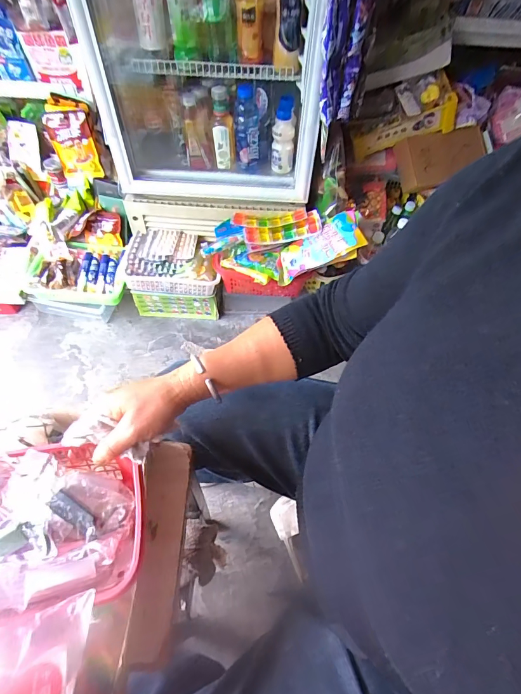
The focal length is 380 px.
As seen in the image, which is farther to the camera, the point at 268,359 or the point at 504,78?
the point at 504,78

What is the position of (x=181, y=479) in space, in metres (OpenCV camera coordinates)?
(-0.100, 0.169, 0.482)

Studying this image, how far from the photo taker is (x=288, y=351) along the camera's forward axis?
1.326ft

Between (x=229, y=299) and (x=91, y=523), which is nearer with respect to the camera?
(x=91, y=523)

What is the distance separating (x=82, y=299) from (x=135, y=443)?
796mm

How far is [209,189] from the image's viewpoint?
1.013m

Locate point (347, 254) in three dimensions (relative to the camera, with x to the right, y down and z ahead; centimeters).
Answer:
(21.3, -22.6, 91.3)

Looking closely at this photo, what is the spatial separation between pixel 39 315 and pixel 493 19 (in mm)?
1542

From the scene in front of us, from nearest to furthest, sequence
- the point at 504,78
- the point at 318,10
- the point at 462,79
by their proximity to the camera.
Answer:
1. the point at 318,10
2. the point at 462,79
3. the point at 504,78

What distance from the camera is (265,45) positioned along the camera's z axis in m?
0.857

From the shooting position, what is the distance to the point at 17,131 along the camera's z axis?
1.073 meters

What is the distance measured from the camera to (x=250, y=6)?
31.34 inches

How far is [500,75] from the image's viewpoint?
117.4 centimetres

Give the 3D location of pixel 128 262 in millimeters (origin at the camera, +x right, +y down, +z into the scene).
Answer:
(-360, -230, 1021)

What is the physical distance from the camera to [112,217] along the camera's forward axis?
107.9 centimetres

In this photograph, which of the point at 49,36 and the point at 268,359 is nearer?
the point at 268,359

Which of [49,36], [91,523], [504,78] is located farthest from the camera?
[504,78]

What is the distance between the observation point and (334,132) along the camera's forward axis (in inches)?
33.22

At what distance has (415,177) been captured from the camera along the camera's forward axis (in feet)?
3.502

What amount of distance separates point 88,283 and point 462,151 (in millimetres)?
1144

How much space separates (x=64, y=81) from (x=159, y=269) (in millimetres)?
543

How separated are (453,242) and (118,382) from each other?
37.46 inches

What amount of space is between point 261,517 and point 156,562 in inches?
18.25
